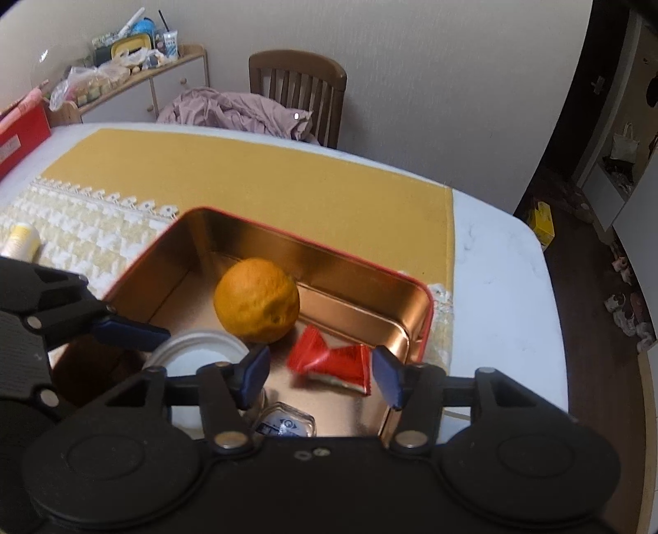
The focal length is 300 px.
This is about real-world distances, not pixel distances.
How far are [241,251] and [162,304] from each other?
7.6 cm

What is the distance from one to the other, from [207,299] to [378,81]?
95.1cm

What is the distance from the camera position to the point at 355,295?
0.213 meters

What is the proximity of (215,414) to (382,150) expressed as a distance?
1.124 metres

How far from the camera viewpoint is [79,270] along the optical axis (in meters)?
0.243

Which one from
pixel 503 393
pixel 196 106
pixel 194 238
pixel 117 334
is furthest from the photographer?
pixel 196 106

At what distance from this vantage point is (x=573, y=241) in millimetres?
1533

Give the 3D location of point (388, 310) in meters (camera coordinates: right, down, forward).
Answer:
(0.046, 0.021, 0.210)

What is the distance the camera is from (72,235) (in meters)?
0.272

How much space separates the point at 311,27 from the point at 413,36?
0.333 m

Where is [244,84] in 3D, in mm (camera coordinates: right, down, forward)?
(-296, -750, 972)

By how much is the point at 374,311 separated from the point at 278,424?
104mm

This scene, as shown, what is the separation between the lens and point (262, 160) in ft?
1.196

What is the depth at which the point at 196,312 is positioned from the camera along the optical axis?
0.221 m

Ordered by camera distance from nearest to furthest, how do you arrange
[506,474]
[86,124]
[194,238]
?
[506,474] → [194,238] → [86,124]

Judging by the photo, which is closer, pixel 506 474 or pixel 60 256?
pixel 506 474

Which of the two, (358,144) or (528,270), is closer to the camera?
(528,270)

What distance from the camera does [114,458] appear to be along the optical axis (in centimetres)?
4.2

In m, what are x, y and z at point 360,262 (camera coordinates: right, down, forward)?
(0.023, -0.011, 0.188)

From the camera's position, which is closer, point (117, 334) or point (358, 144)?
point (117, 334)

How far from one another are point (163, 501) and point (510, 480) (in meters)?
0.061

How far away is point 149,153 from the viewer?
0.380 metres

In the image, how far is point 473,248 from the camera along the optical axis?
0.969ft
